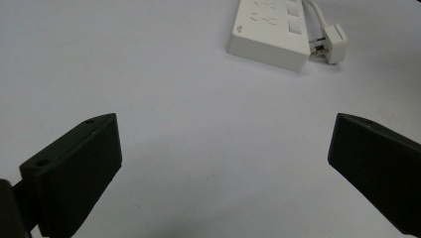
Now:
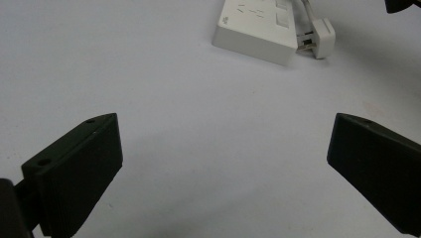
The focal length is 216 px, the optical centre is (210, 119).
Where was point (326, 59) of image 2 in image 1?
[338, 65]
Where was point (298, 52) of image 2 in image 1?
[311, 58]
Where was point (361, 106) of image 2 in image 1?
[376, 111]
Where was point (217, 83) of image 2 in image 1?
[233, 90]
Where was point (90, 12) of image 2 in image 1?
[112, 24]
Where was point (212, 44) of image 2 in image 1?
[227, 52]
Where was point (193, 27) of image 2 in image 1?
[207, 35]
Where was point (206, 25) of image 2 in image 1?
[220, 33]
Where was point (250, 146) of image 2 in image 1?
[266, 150]
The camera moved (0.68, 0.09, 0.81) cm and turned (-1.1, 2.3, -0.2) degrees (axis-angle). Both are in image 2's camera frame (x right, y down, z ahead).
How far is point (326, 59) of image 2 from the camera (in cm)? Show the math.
Match in image 1: (338, 65)
Lens distortion: small
With the camera's turn undone = (338, 65) rotated by (1.1, -2.3, 0.2) degrees = (327, 62)
Disparity in y = 62 - 59 = 3 px, too small to triangulate
Estimated depth ≈ 26.7 cm
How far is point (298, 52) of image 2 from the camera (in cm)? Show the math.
Match in image 1: (311, 58)
Lens distortion: small
With the camera's turn undone = (311, 58) rotated by (1.1, -2.3, 0.2) degrees = (301, 55)
Disparity in x = 301 - 298 = 3 px, too small to triangulate
Estimated depth ≈ 26.3 cm
